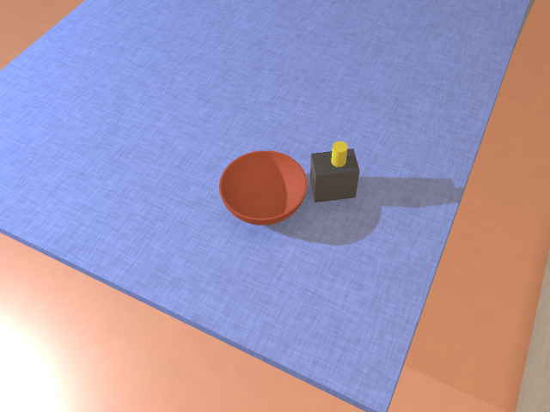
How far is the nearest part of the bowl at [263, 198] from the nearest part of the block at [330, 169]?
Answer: 0.012 m.
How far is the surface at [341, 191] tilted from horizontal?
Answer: 90 deg.
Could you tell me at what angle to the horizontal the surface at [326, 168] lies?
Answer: 0 deg.
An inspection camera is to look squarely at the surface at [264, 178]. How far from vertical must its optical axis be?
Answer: 40 deg.
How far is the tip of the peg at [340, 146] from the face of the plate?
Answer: 0.034 m.
